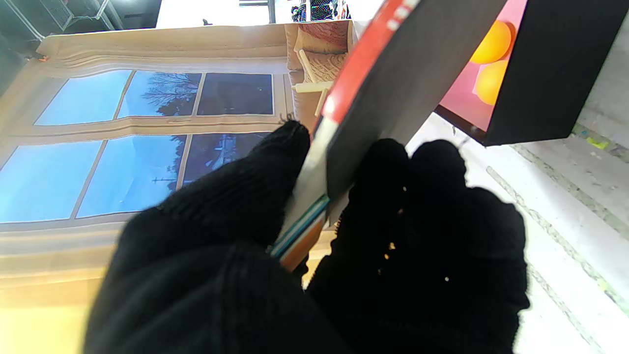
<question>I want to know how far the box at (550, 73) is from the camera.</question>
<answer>About 17.9 centimetres from the camera.</answer>
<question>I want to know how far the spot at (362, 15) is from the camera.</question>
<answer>About 64.3 centimetres from the camera.</answer>
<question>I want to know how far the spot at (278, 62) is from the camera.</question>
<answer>About 97.3 centimetres from the camera.</answer>
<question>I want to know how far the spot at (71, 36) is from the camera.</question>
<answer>About 88.9 centimetres from the camera.</answer>
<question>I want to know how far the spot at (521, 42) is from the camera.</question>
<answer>About 16.5 centimetres from the camera.</answer>
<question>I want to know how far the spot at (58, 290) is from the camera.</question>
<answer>About 45.7 centimetres from the camera.</answer>
